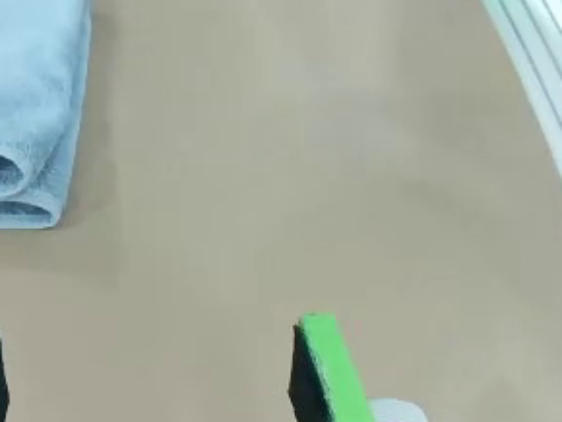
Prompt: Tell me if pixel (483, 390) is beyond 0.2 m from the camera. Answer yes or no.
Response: Yes.

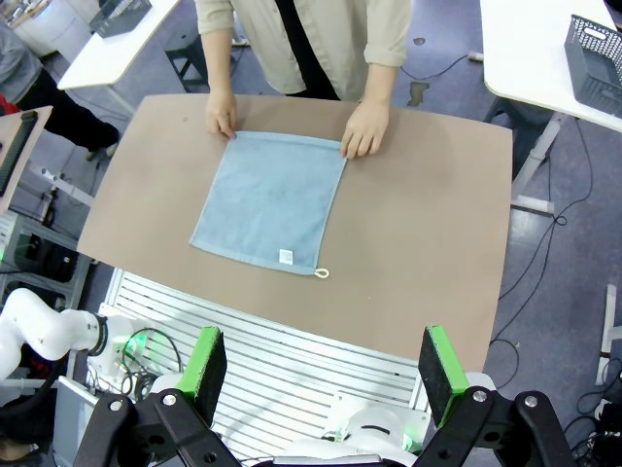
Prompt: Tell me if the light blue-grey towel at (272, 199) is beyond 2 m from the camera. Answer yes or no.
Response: No.

